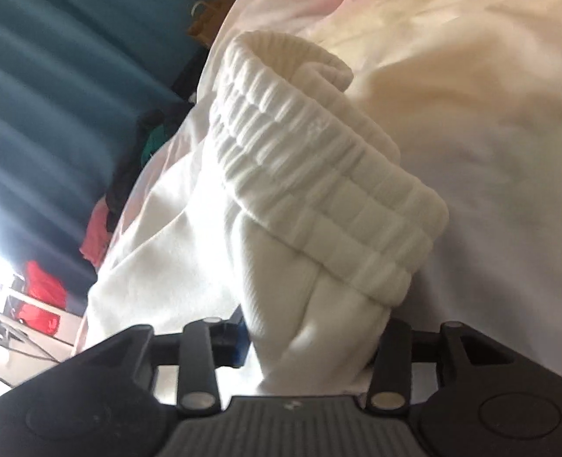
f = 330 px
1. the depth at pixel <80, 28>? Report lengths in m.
roughly 1.13 m
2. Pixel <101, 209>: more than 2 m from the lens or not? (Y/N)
N
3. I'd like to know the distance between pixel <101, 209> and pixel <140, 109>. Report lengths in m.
roughly 0.50 m
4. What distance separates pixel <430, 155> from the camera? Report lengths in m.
roughly 0.18 m
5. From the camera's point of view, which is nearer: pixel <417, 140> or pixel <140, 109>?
pixel <417, 140>
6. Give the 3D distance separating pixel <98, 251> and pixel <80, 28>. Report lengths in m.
roughly 1.09 m
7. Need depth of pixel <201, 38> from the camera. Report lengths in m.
roughly 1.21 m
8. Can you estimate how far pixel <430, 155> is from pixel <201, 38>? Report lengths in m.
roughly 1.36 m
